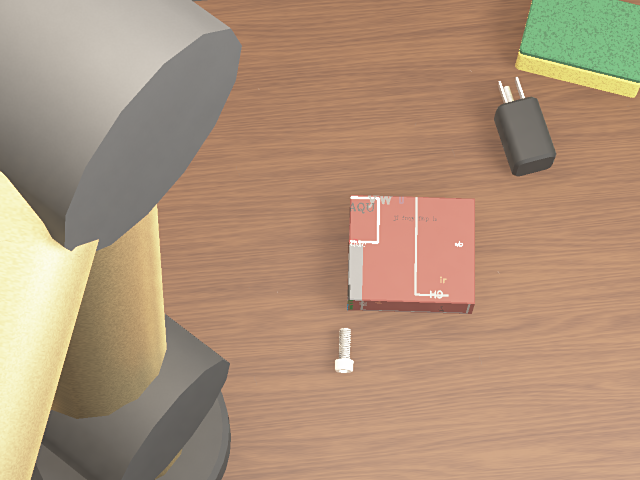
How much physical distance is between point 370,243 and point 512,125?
13.2cm

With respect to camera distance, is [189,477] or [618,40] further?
[618,40]

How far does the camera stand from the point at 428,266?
1.133 meters

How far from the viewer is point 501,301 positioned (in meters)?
1.152

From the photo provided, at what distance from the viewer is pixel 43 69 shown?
1.856 ft

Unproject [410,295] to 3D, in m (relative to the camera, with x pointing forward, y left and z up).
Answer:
(1.126, -0.061, -0.038)

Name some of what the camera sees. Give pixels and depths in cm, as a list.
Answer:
- bolt (344, 352): 113.0 cm
- plug (523, 133): 116.2 cm

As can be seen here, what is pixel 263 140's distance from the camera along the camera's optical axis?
119.1cm

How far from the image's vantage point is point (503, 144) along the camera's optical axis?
1179mm

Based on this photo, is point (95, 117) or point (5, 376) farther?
point (5, 376)

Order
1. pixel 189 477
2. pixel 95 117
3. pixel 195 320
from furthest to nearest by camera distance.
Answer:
pixel 195 320, pixel 189 477, pixel 95 117

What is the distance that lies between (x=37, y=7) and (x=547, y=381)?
0.640 metres

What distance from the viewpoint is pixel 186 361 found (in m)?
0.909

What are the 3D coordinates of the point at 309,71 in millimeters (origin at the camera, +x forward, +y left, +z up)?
(1208, 8, 123)

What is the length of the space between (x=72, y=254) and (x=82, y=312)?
0.152 metres

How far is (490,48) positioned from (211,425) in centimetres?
35.1

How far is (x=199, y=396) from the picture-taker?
937 millimetres

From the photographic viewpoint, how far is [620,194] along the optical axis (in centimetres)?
117.8
